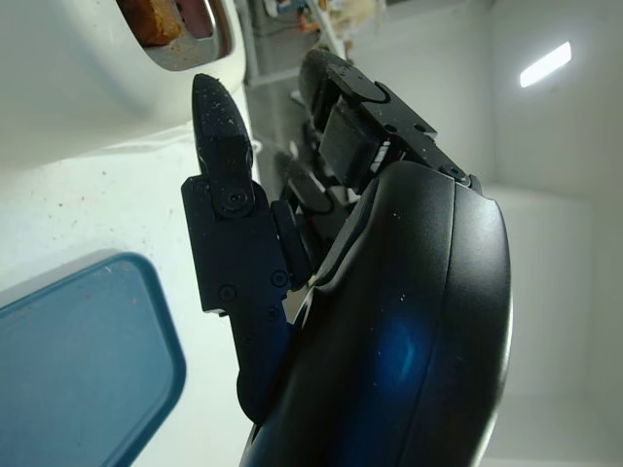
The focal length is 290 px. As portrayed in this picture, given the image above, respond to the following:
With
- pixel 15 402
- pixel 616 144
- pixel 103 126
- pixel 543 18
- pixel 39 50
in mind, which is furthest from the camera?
pixel 543 18

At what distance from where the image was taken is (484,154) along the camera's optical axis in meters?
3.21

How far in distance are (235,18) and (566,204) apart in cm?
334.5

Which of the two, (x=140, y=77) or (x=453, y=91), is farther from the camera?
(x=453, y=91)

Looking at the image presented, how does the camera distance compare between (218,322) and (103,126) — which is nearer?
(103,126)

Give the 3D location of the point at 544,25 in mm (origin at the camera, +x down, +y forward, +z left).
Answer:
(-1917, 2673, -2305)

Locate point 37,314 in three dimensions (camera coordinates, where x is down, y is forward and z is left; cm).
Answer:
(5.7, 18.8, 17.2)

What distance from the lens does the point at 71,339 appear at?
0.679 ft

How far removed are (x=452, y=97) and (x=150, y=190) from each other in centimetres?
366.8

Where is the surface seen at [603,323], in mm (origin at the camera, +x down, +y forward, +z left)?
(849, 2521, -2694)

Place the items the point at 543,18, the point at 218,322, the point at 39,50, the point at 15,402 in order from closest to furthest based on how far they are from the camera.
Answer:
the point at 39,50 → the point at 15,402 → the point at 218,322 → the point at 543,18

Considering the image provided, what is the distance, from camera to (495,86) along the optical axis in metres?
3.09

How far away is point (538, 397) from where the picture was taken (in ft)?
9.63

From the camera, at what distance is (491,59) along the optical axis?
10.061 ft

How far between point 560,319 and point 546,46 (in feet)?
8.44

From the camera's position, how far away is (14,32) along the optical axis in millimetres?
79

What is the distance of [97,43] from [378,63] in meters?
3.76

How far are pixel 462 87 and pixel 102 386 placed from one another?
3857 mm

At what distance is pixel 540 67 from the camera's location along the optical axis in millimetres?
2760

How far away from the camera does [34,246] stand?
193 mm

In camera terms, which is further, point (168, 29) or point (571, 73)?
point (571, 73)

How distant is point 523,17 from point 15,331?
4.19m

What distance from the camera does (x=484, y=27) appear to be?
9.947 feet
